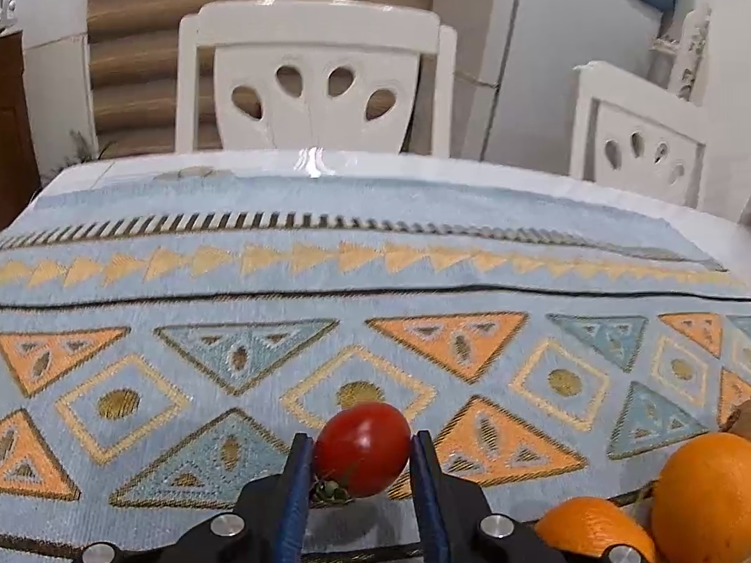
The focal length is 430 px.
| the tomato at pixel column 360, row 452 width estimate | 2.5 cm |
| depth to the patterned cloth | 17.4 cm |
| estimated depth of the tomato at pixel column 360, row 452 | 10.4 cm |
